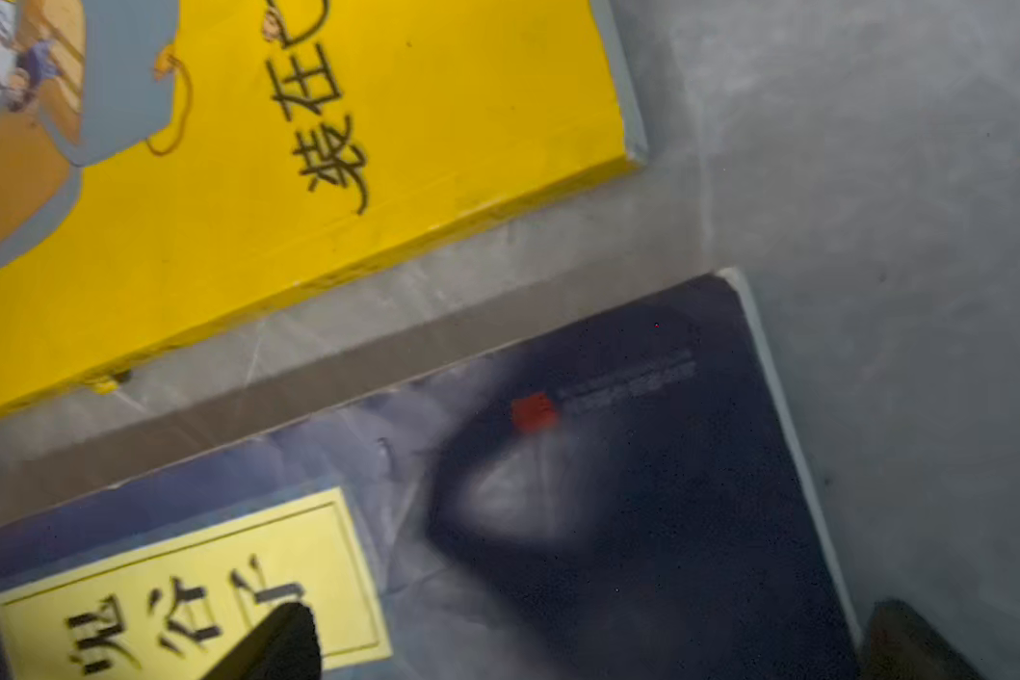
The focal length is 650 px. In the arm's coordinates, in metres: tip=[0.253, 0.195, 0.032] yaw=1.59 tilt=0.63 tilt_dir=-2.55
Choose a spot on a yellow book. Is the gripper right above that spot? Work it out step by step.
Yellow book: at (285, 55)
Spot straight below the gripper: (601, 609)
Error right in the picture ≈ -0.064 m
Error up in the picture ≈ 0.091 m
Picture right, in the arm's axes = (cos(yaw), sin(yaw)) = (cos(1.59), sin(1.59)) = (-0.019, 1.000)
Picture up, in the arm's axes = (-sin(yaw), cos(yaw)) = (-1.000, -0.019)
Move = error right × picture right + error up × picture up = -0.064 × (-0.019, 1.000) + 0.091 × (-1.000, -0.019) = (-0.090, -0.066) m
Target = tip + move = (0.253, 0.195) + (-0.090, -0.066) = (0.163, 0.129) m
Length of the move = √((-0.090)² + (-0.066)²) = 0.112 m
Lined up (within 0.02 m)? 0.112 ≥ 0.02, so no
